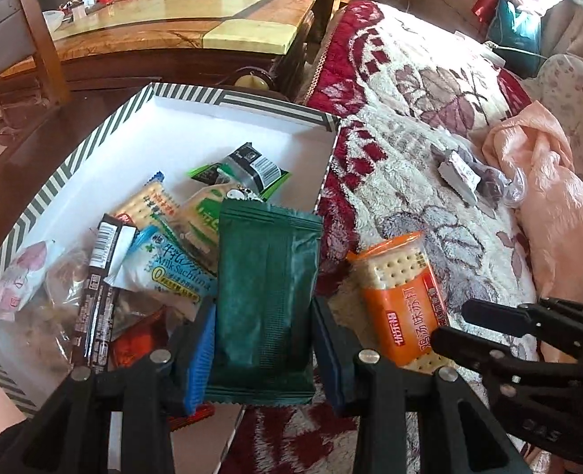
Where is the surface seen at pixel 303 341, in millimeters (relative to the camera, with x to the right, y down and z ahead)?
(6, 45, 112)

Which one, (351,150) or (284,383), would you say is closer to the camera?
(284,383)

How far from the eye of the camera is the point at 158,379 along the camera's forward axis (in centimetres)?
6.3

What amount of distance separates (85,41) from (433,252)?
855 mm

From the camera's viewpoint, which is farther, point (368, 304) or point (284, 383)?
point (368, 304)

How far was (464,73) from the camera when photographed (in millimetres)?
381

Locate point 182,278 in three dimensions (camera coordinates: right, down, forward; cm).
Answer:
(-5.6, 2.2, 13.2)

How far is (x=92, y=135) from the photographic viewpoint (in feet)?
0.654

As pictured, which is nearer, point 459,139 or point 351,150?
point 351,150

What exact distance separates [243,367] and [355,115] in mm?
343

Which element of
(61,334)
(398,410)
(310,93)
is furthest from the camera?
(310,93)

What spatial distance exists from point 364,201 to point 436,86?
12.54 inches

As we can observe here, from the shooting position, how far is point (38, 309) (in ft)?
0.375

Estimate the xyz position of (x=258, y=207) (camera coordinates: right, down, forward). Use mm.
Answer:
(-16, -15, 133)

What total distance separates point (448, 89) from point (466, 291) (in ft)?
1.232

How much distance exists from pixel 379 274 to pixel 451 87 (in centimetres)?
41.9

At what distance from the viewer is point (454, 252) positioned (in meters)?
0.239

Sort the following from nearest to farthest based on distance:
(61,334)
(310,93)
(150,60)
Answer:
(61,334), (310,93), (150,60)

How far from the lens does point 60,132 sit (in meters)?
0.251

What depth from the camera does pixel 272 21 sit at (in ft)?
1.616

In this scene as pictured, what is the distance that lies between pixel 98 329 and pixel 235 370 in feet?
0.284

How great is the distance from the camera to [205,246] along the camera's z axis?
0.148m

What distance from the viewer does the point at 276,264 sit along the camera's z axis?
124 mm
